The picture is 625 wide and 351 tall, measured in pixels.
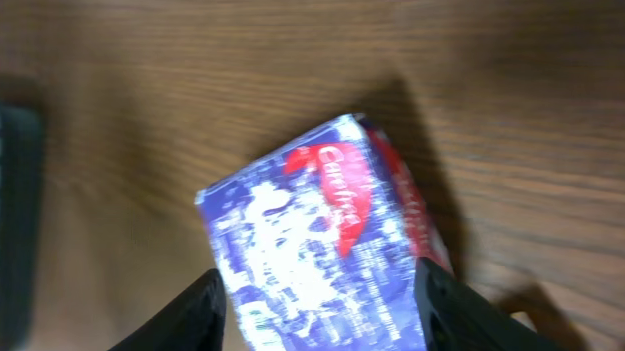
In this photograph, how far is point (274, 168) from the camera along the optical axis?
0.471 ft

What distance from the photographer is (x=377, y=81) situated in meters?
0.207

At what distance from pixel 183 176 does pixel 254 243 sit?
0.167 m

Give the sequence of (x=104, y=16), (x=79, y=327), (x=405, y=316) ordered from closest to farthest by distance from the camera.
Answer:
(x=405, y=316), (x=104, y=16), (x=79, y=327)

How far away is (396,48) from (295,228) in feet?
0.439

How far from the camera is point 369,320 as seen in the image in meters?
0.128

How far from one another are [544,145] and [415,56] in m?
0.086

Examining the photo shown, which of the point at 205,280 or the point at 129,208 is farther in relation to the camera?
the point at 129,208

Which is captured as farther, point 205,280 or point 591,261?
point 591,261

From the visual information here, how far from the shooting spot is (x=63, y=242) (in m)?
0.368

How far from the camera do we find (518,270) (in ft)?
0.580

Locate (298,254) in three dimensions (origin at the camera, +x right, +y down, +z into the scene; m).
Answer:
(-0.006, 0.033, 0.137)

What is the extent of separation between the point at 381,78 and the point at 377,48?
20mm

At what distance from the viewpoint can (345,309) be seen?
0.131 m

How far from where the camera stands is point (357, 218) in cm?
13.0

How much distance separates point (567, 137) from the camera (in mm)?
165

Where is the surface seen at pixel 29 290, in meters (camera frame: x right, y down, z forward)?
(-0.351, 0.143, 0.397)

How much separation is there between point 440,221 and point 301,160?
10.3 cm

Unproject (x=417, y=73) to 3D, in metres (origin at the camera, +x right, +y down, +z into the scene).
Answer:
(0.064, -0.062, 0.196)

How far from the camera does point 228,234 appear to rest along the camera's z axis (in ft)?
0.491

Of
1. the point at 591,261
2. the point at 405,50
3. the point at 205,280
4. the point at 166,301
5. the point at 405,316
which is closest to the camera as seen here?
the point at 205,280

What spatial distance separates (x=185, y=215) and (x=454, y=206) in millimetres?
216
